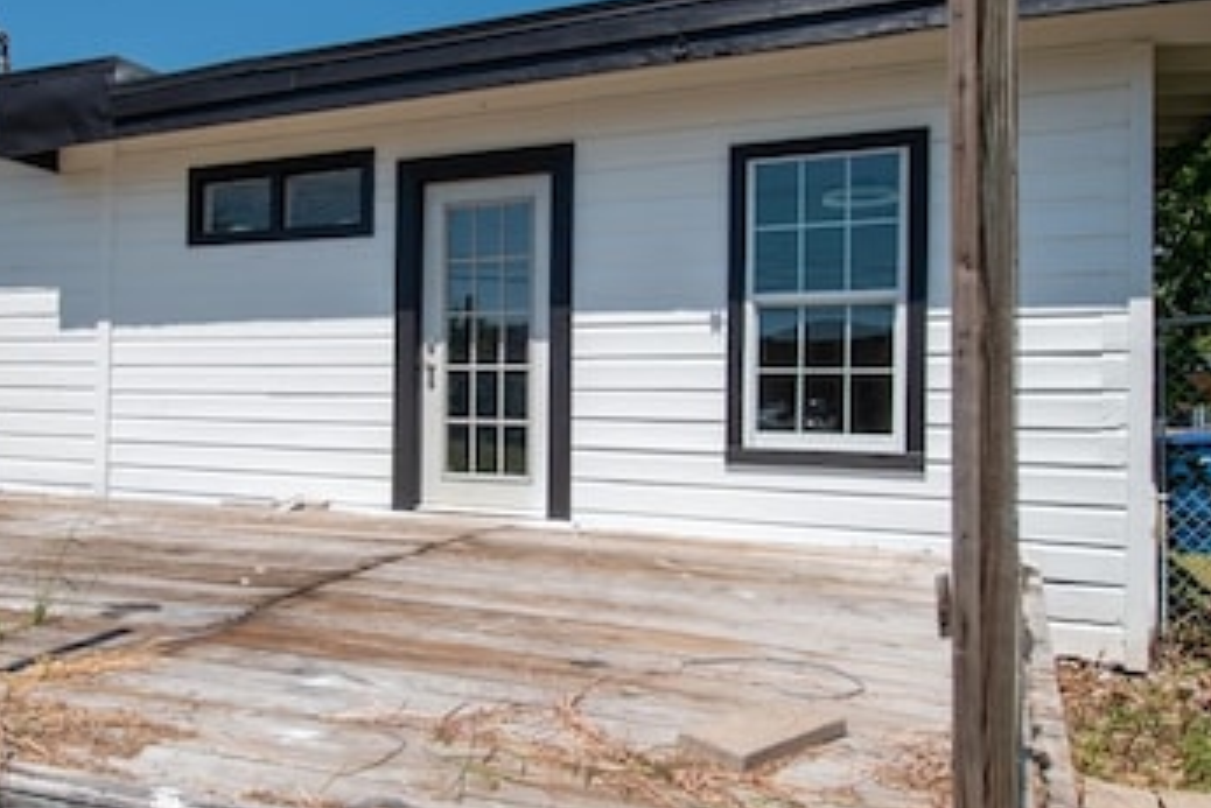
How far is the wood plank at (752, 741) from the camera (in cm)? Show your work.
Edges: (684, 758), (844, 717)
Actual size: about 34.7 cm
Apparent size = sqrt((844 - 684)^2 + (758 - 717)^2) = 165 px
Focal length: about 1050 px
Distance = focal length * actual size / apparent size = 1050 * 34.7 / 165 = 220.8 cm
